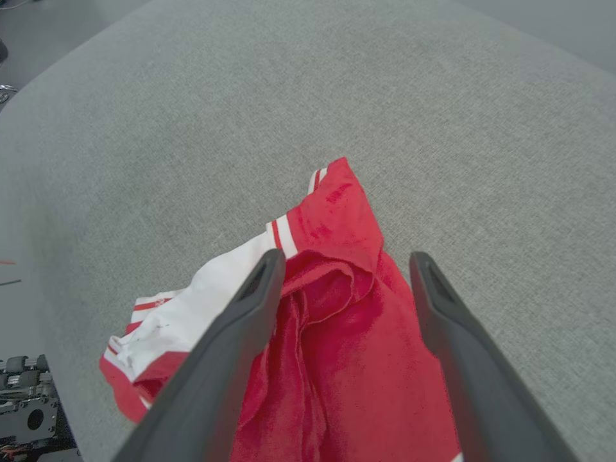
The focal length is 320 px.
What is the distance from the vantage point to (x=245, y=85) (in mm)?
277

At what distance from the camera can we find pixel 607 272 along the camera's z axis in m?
0.150

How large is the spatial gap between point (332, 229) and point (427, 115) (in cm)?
11.7

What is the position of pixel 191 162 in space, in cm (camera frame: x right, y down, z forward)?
(-9.1, -5.4, 25.6)

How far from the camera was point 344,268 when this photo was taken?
0.509 ft

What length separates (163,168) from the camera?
0.262m

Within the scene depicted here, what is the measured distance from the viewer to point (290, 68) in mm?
272

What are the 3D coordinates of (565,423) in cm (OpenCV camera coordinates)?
(11.7, 8.8, 13.1)

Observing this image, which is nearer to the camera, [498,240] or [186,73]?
[498,240]

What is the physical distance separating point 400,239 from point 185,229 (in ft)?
0.490

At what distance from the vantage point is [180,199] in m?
0.244

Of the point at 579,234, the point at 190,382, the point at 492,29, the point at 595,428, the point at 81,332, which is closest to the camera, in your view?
the point at 190,382

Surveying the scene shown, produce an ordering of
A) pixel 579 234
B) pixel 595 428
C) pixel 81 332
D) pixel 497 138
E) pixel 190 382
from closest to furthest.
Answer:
pixel 190 382 < pixel 595 428 < pixel 579 234 < pixel 497 138 < pixel 81 332

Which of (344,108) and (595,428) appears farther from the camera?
(344,108)

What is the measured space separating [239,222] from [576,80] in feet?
0.872

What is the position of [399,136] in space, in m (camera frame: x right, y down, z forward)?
(0.064, -0.066, 0.216)

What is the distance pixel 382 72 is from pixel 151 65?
23.9 centimetres

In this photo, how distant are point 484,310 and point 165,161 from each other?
0.252 metres

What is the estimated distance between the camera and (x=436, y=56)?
245mm

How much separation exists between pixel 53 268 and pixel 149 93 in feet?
0.576

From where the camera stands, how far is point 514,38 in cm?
24.4

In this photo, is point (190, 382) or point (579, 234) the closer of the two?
point (190, 382)

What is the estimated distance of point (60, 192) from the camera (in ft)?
0.956
